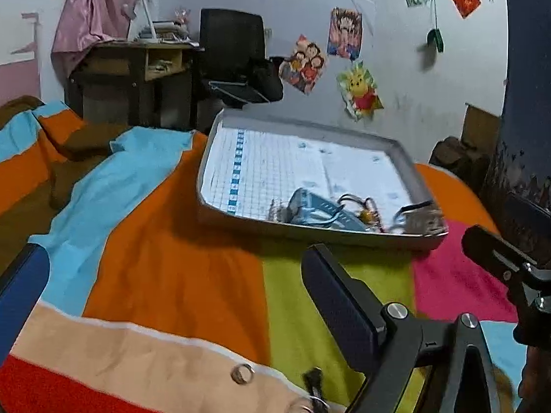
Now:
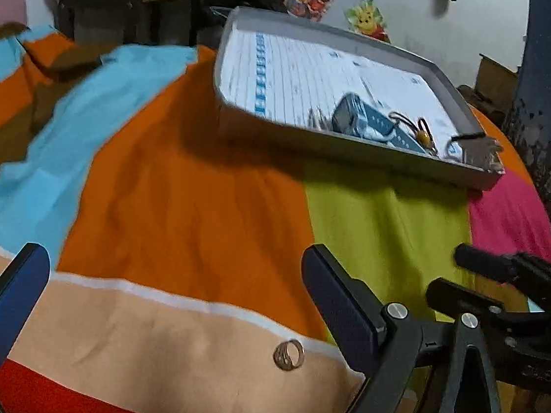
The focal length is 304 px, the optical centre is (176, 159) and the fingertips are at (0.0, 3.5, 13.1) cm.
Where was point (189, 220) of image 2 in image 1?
[176, 283]
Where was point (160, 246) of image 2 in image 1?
[156, 301]
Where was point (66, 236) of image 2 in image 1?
[89, 292]
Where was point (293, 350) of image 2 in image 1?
[245, 371]
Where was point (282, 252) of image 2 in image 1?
[242, 307]
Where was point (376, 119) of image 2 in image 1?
[325, 205]
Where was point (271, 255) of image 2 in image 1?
[234, 309]
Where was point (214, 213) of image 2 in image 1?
[194, 280]
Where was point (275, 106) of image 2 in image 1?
[245, 199]
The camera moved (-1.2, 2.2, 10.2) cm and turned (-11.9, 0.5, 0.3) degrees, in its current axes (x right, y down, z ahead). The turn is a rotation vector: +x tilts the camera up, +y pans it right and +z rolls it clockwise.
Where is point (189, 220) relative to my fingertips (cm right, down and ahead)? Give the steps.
Match in image 1: (176, 283)
Lens distortion: small
Corrected for the turn = (176, 283) rotated by (11.9, -0.5, -0.3) degrees = (174, 214)
Shift in x = 174 - 189 = -15 px
Pixels from centre = 174 - 176 = -2 px
Depth = (focal length * move right - pixels from centre * move ahead) / shift = (304 * (-1.2) - (-2) * 10.2) / (-15) = (-364.8 - (-20.4)) / (-15) = -344.4 / (-15) = 23.0 cm
Right of the camera = (x - centre x) * depth / focal length = (189 - 176) * 23.0 / 304 = 1.0 cm
Down from the camera = (y - centre y) * depth / focal length = (220 - 159) * 23.0 / 304 = 4.6 cm
From the fingertips = (right, down, depth) - fingertips = (1.0, 4.6, 23.0) - (0.0, 3.5, 13.1) = (1.0, 1.1, 9.9) cm
Between the fingers? no
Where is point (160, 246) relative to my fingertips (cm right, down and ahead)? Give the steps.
Match in image 1: (156, 301)
Lens distortion: too large to triangulate
Estimated depth ≈ 21.1 cm
Right of the camera ≈ -1.1 cm
Down from the camera ≈ 6.2 cm
From the fingertips = (right, down, depth) - fingertips = (-1.1, 6.2, 21.1) - (0.0, 3.5, 13.1) = (-1.1, 2.7, 8.0) cm
Between the fingers? no
